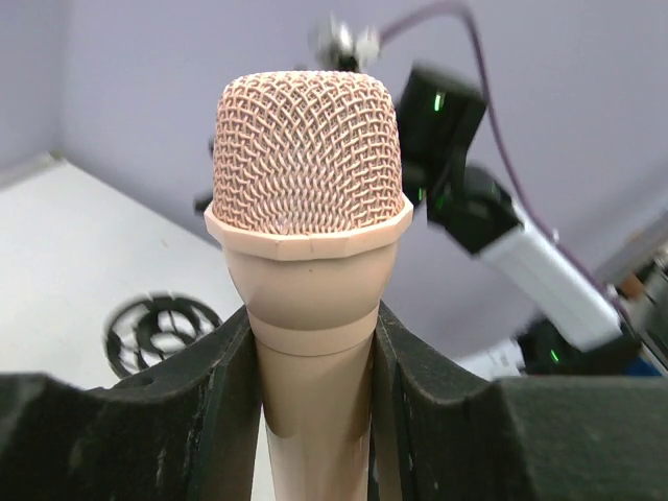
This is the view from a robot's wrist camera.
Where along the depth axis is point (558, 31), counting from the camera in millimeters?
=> Depth: 569 mm.
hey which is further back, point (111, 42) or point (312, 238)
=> Probably point (111, 42).
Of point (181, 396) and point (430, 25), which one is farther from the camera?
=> point (430, 25)
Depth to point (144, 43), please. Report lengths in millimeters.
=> Depth: 706 mm.
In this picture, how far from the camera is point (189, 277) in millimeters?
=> The camera is 782 mm from point (189, 277).
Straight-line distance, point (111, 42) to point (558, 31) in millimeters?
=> I get 731 mm.
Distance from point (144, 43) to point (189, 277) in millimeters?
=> I get 422 mm.
